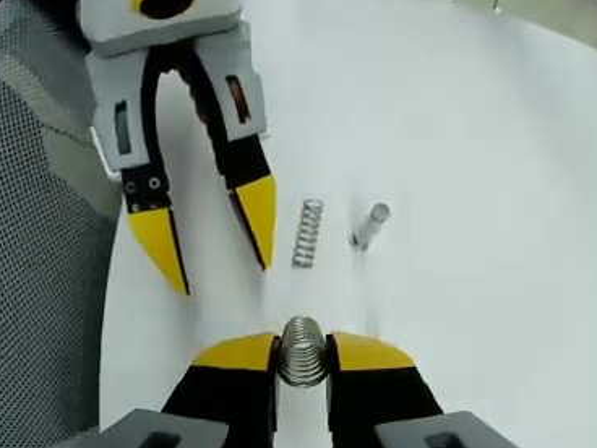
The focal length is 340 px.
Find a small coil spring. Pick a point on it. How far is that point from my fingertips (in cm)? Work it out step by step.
Where the fingertips would meet: pixel (300, 345), depth ≈ 12.5 cm
Small coil spring: pixel (307, 232), depth ≈ 25.6 cm
Ahead = object depth - fingertip depth = 25.6 - 12.5 = 13.1 cm
Right of the fingertips ≈ 0.9 cm
Down from the fingertips ≈ -2.8 cm
Total distance = sqrt(ahead^2 + right^2 + down^2) = sqrt(13.1^2 + 0.9^2 + (-2.8)^2) = 13.4 cm
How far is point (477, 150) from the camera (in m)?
0.31
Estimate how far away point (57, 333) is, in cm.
20.2
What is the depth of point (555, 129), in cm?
33.4
